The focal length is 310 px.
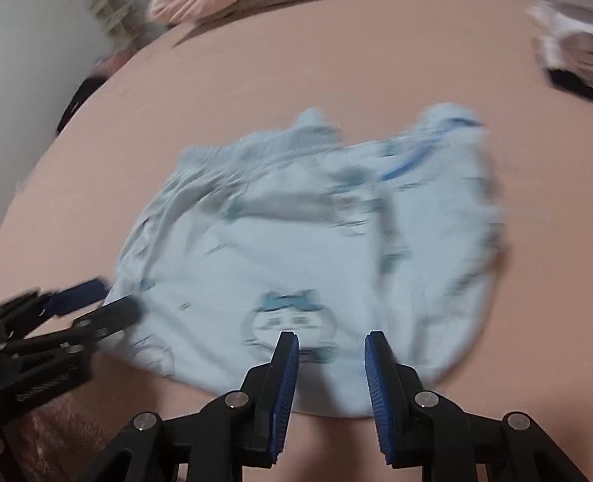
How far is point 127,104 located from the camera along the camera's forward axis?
0.577 metres

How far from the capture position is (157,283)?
7.86 inches

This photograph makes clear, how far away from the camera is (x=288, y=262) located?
0.552ft

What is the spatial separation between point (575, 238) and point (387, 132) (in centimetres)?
16.1

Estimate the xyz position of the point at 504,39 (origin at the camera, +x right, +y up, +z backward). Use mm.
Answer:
(261, 274, -271)

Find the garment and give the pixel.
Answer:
[314,233]

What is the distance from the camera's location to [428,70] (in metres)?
0.264

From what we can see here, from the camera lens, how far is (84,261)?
0.286 m

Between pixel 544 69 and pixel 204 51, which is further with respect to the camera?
pixel 204 51

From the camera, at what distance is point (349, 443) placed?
122 millimetres

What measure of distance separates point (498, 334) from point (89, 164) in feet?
1.990

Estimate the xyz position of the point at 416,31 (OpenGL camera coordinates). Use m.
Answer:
(0.155, 0.295, -0.331)

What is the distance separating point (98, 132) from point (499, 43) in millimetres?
753

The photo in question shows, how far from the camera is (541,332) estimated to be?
0.373 feet

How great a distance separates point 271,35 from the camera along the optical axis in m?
0.481

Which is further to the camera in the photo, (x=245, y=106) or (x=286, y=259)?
(x=245, y=106)

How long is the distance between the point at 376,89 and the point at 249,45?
347mm
